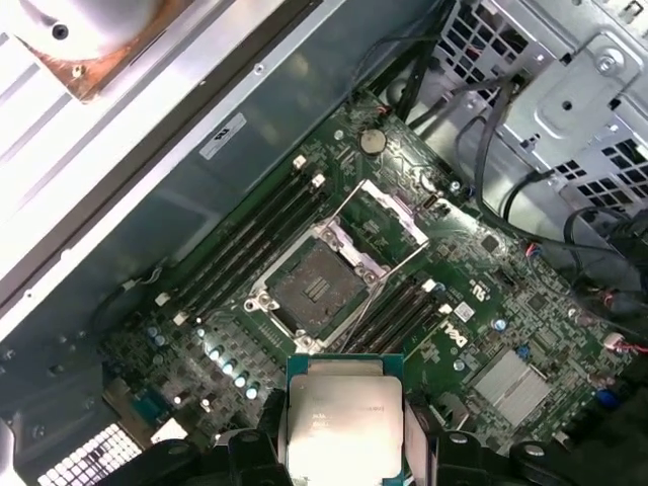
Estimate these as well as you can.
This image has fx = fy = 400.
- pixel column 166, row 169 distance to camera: 170 mm
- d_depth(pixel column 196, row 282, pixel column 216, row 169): 78 mm
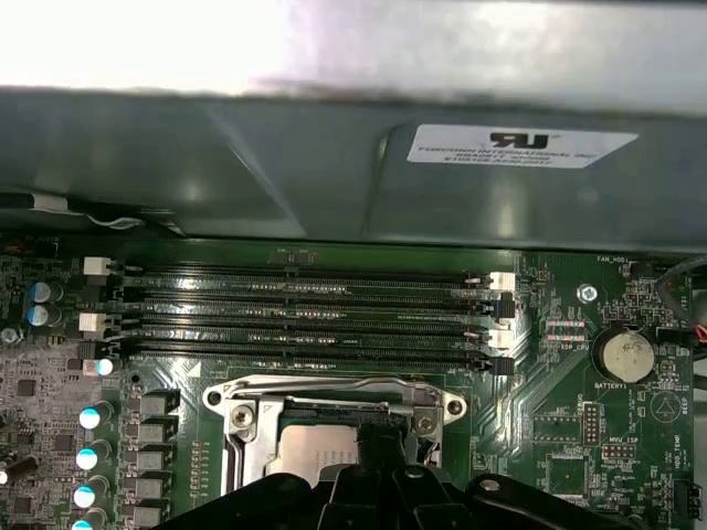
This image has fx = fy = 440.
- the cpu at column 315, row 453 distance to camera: 165 mm
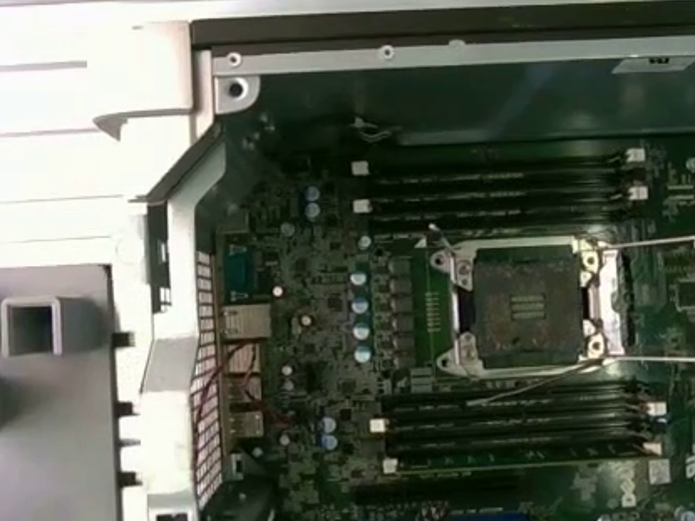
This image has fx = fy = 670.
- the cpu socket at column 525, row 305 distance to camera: 360 mm
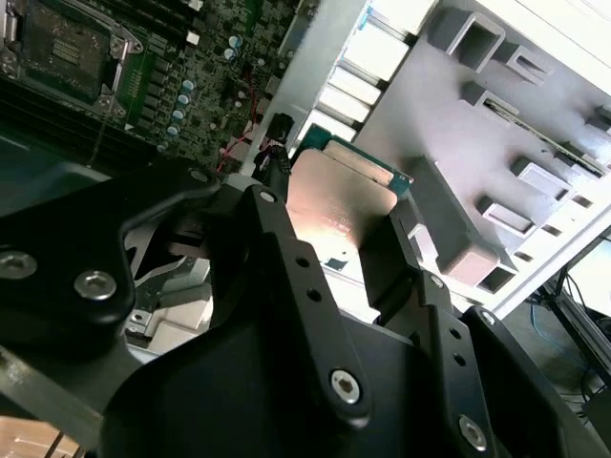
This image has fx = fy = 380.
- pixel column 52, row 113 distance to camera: 308 mm
